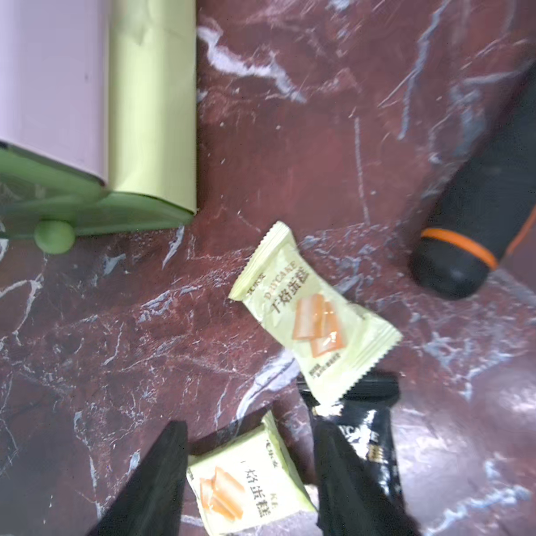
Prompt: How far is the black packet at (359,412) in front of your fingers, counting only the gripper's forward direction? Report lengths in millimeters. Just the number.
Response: 48

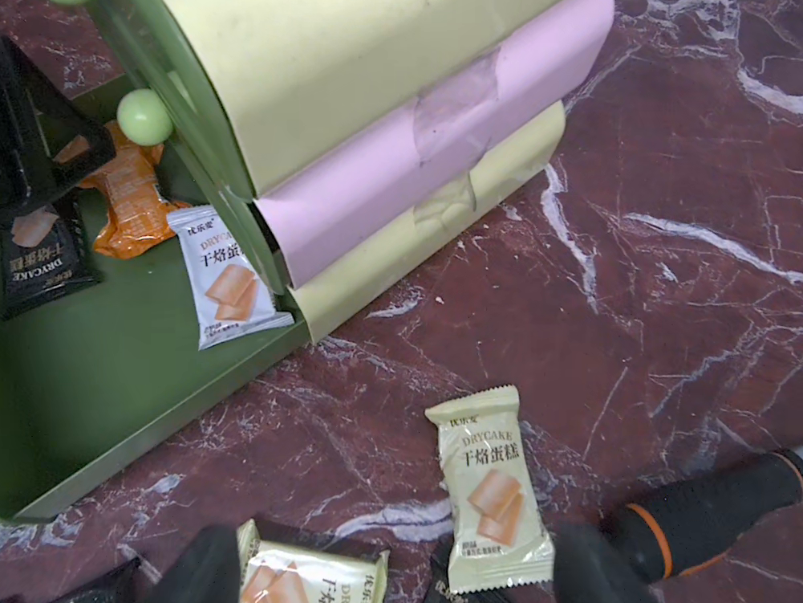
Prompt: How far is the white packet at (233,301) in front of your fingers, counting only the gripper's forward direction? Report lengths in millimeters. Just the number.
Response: 203

